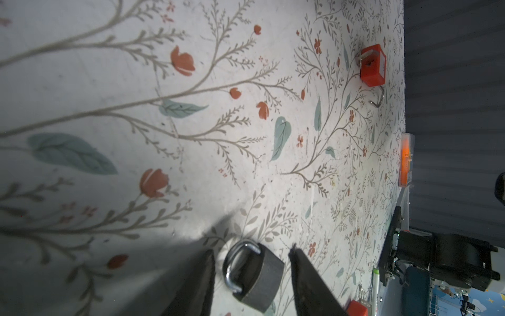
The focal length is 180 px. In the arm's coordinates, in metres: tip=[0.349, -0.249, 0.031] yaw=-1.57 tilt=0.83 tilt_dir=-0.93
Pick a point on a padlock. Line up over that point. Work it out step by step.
Padlock: at (259, 276)
Going straight down, the gripper lands at: (233, 249)
Error right in the picture ≈ 0.014 m
Error up in the picture ≈ -0.016 m
Picture right, in the arm's axes = (cos(yaw), sin(yaw)) = (cos(-1.57), sin(-1.57)) = (0.001, -1.000)
Picture up, in the arm's axes = (-sin(yaw), cos(yaw)) = (1.000, 0.001)
Move = error right * picture right + error up * picture up = 0.014 * (0.001, -1.000) + (-0.016) * (1.000, 0.001) = (-0.016, -0.014) m
Target = tip + move = (0.349, -0.249) + (-0.016, -0.014) = (0.333, -0.263) m
Distance to move = sqrt((-0.016)^2 + (-0.014)^2) = 0.021 m
Lined up before moving (within 0.02 m)? 0.021 >= 0.02, so no
